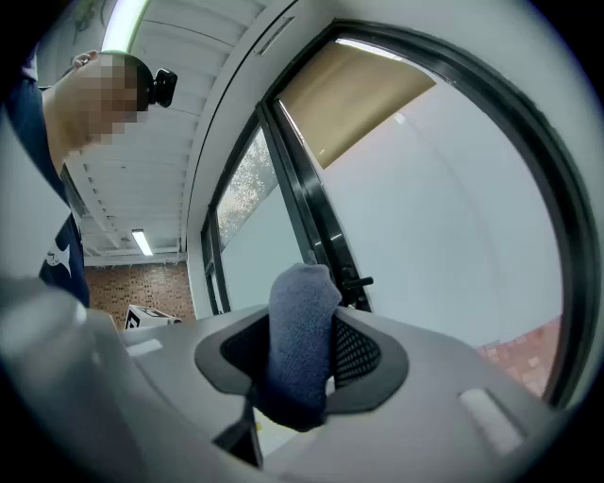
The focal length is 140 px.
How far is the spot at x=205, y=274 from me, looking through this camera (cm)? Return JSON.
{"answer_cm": 221.5}
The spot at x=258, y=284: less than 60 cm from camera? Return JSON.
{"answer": false}
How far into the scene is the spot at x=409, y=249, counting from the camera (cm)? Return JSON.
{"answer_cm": 37.6}
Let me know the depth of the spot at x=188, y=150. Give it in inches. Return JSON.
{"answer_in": 46.7}
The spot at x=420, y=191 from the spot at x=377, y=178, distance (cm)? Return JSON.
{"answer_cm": 14.9}
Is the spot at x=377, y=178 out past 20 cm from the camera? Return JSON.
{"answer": true}
